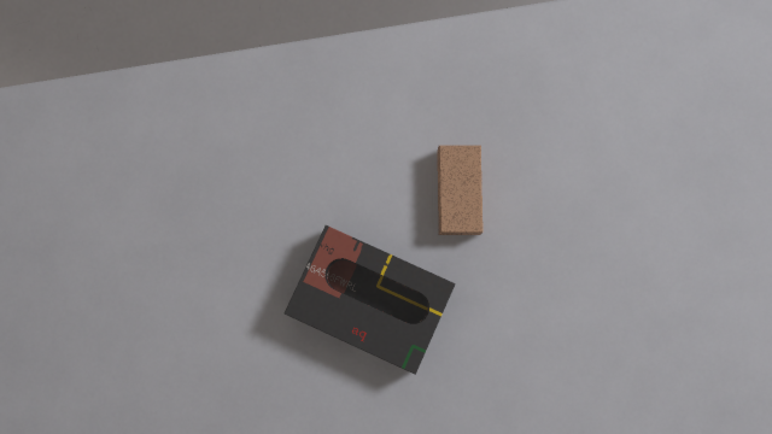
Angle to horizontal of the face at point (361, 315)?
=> 0 degrees
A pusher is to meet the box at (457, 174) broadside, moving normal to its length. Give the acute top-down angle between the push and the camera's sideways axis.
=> 1 degree
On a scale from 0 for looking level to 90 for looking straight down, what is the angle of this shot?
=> 83 degrees
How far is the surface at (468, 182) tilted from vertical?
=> 90 degrees
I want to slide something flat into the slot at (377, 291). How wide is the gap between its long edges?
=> 2.0 centimeters
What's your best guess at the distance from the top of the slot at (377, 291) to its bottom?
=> 2.0 centimeters
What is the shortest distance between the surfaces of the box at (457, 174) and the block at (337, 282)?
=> 2.5 centimeters
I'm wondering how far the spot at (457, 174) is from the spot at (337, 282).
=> 10.2 centimeters
